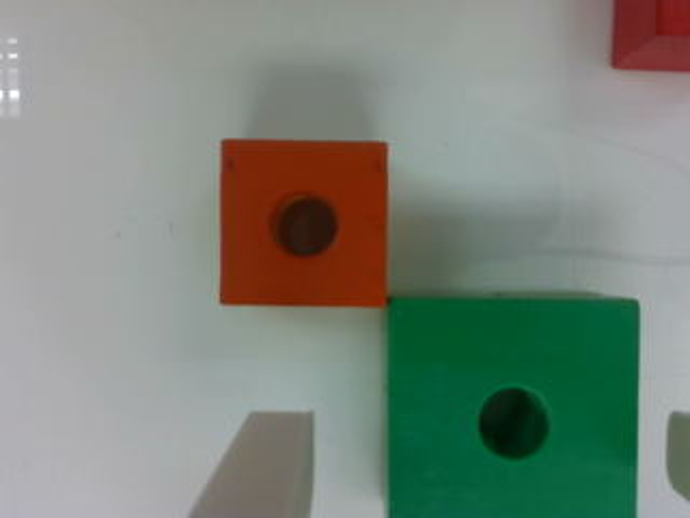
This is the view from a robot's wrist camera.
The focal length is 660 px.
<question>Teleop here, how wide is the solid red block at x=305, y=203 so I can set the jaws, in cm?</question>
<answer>The estimated width of the solid red block at x=305, y=203 is 3.7cm.</answer>
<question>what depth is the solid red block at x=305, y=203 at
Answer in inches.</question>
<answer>The camera sees the solid red block at x=305, y=203 at a depth of 6.1in.</answer>
